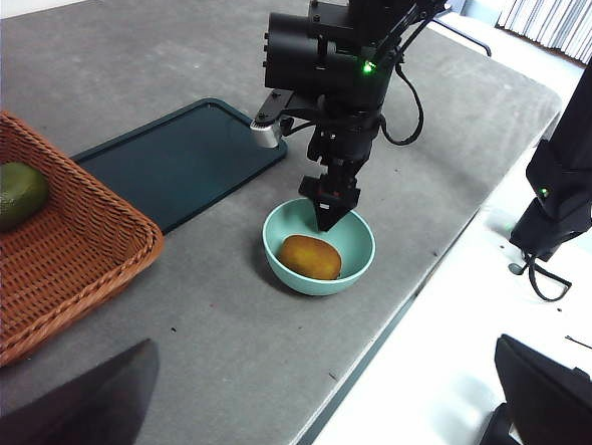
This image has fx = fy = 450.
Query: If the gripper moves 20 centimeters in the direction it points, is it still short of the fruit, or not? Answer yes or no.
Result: Yes
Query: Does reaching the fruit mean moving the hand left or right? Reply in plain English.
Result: To bring the tool in line with the fruit, nudge it left.
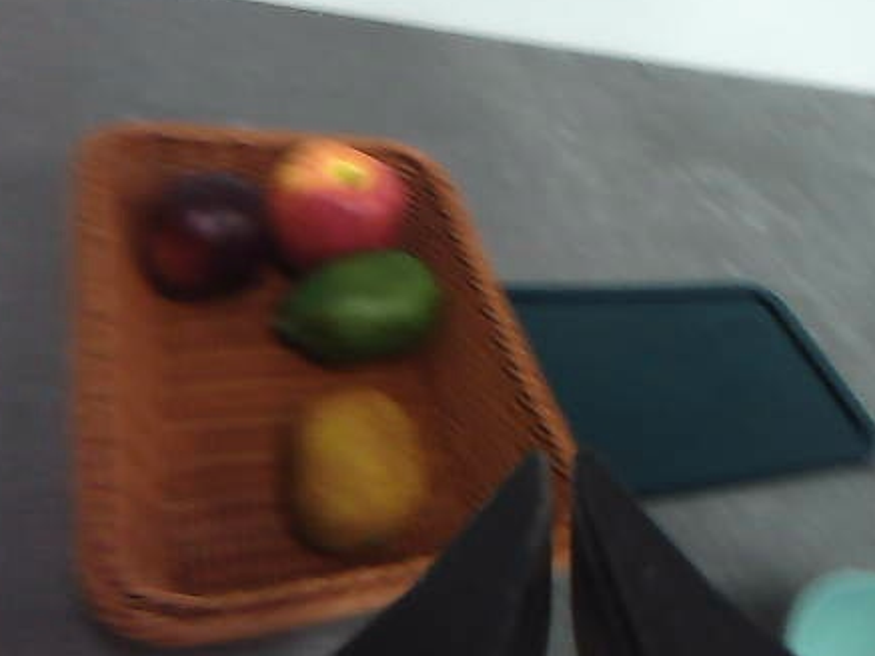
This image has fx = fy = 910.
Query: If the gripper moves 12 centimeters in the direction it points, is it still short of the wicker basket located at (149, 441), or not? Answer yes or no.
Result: Yes
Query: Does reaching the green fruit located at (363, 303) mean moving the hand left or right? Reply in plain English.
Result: To bring the tool in line with the green fruit located at (363, 303), nudge it left.
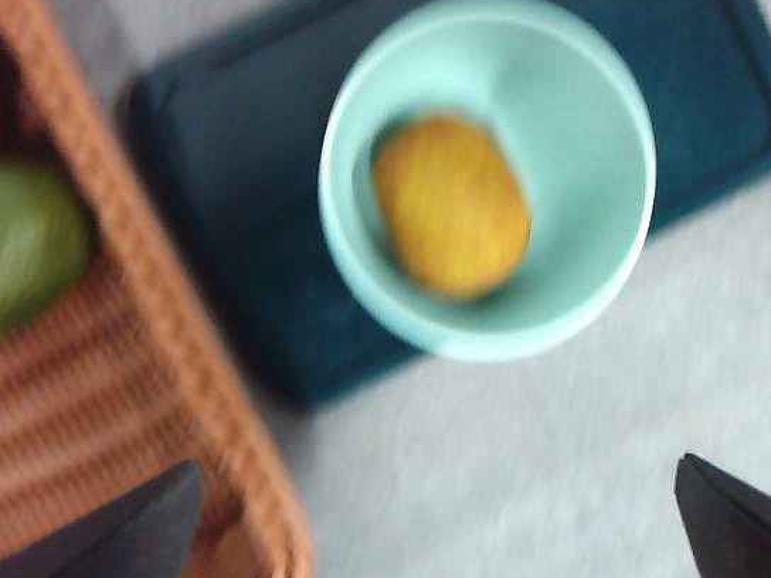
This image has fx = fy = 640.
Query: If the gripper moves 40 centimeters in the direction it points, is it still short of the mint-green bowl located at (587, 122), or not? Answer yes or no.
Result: No
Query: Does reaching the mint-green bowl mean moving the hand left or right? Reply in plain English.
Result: To bring the tool in line with the mint-green bowl, nudge it right.
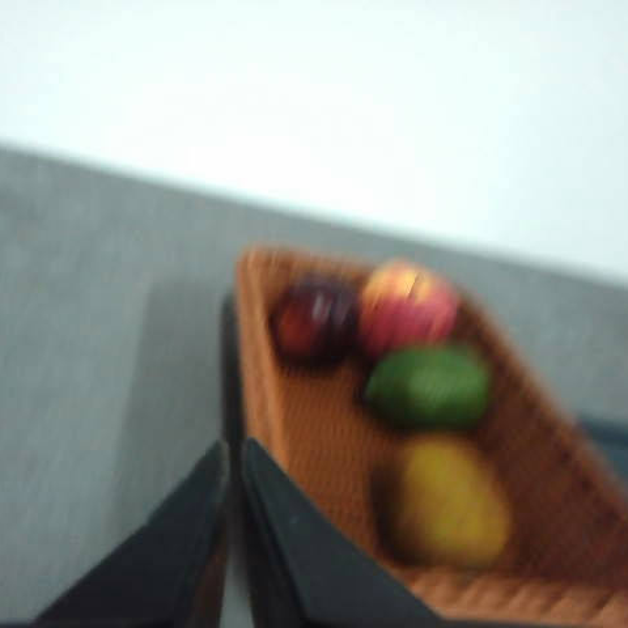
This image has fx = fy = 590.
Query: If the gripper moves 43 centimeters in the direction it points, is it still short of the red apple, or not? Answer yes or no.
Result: No
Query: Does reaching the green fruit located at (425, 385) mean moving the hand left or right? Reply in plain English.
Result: To bring the tool in line with the green fruit located at (425, 385), nudge it right.
